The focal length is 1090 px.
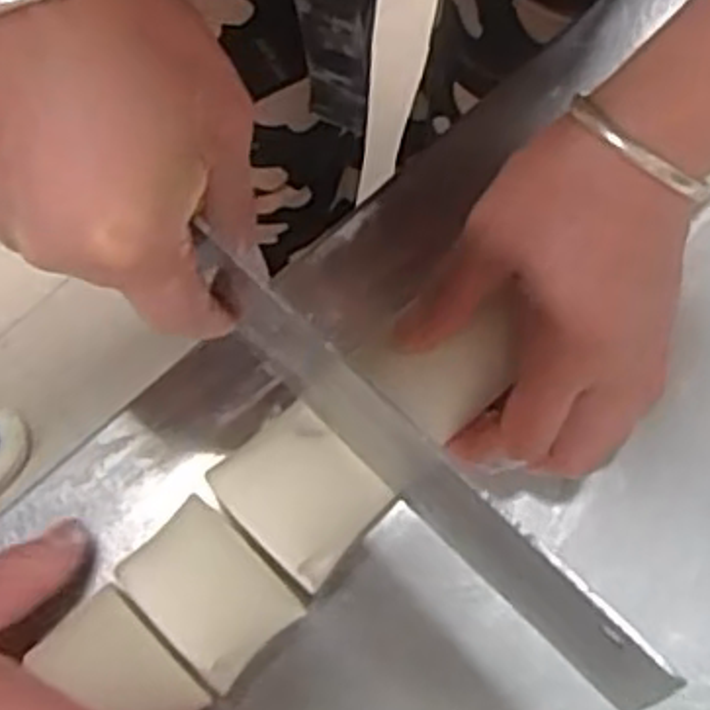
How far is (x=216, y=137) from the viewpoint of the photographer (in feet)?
0.959

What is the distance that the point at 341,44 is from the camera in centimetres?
47.7

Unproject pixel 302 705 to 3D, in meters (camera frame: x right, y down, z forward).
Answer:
(-0.018, 0.124, 0.395)

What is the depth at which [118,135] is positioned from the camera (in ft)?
0.896

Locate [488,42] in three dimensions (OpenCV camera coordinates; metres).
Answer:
(0.082, -0.194, 0.662)

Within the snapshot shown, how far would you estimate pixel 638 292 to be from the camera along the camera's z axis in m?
0.360

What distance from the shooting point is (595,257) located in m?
0.342

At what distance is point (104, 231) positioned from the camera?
10.92 inches

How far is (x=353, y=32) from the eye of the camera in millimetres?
462

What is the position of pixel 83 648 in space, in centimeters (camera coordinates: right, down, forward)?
(-9.1, 9.8, 37.6)

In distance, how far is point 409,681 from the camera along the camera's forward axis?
1.311ft

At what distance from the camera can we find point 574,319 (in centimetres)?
35.1
